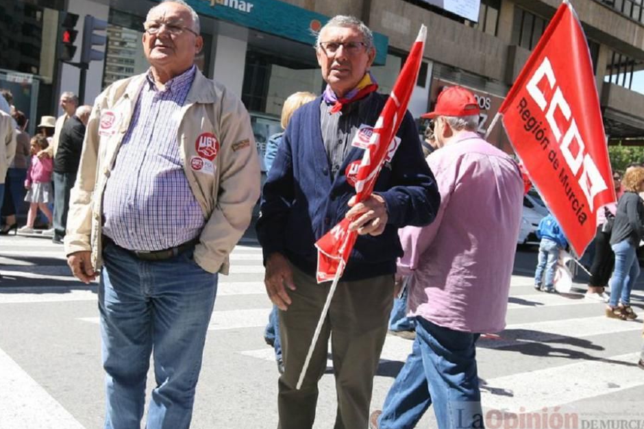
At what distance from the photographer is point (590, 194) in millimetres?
4009

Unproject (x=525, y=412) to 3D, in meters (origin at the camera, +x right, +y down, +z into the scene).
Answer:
(1.36, 1.32, 4.82)

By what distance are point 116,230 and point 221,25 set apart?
1576cm

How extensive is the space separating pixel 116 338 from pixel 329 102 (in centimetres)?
133

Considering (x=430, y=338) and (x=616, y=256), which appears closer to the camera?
(x=430, y=338)

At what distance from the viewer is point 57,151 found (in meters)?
9.59

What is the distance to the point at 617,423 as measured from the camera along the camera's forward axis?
4.90m

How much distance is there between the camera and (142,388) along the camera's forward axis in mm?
3083

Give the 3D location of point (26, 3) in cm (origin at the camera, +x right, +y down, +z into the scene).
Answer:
(-641, -458, 1564)

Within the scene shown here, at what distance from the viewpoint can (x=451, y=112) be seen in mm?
3498

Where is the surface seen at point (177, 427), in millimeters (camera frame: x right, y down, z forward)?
(-589, 869, 2951)

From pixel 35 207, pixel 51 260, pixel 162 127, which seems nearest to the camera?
pixel 162 127

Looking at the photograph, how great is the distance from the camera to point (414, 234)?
3.34 m

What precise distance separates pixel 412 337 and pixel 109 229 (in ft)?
14.1

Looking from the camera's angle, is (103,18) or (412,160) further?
(103,18)

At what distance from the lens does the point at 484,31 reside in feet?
92.2

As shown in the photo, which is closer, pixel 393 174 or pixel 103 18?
pixel 393 174

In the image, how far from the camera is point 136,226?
284 centimetres

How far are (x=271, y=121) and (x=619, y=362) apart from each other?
15317 millimetres

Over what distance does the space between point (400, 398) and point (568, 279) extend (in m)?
7.18

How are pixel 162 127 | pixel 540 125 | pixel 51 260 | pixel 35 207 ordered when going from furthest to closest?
1. pixel 35 207
2. pixel 51 260
3. pixel 540 125
4. pixel 162 127

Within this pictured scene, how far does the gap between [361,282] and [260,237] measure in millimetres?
487

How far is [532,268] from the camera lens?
15181 millimetres
